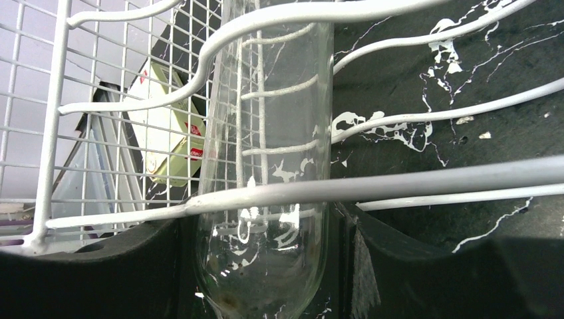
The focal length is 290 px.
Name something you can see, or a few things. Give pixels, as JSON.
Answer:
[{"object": "white wire-grid wine rack", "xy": [412, 183]}, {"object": "clear glass wine bottle", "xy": [266, 133]}]

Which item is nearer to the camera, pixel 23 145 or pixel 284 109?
pixel 284 109

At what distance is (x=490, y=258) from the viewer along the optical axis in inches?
1.56

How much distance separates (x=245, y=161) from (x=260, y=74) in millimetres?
36

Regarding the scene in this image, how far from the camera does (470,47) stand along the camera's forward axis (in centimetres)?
14.0

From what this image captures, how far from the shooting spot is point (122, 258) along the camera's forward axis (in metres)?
0.07

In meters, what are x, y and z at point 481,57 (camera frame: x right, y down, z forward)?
(0.096, -0.051, 0.137)

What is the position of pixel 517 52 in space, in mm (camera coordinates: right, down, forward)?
(106, -50, 129)

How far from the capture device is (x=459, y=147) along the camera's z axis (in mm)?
138

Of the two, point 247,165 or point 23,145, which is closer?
point 247,165

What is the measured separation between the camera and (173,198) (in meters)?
0.27

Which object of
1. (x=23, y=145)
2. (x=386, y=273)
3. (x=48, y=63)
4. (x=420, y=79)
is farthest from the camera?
(x=23, y=145)

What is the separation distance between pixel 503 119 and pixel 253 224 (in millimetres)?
121

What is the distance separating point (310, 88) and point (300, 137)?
2.2 cm

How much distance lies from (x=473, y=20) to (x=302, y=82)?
0.10 metres

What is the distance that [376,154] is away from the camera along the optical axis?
6.41 inches

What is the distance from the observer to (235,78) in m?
0.12

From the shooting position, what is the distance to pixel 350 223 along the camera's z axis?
0.327ft
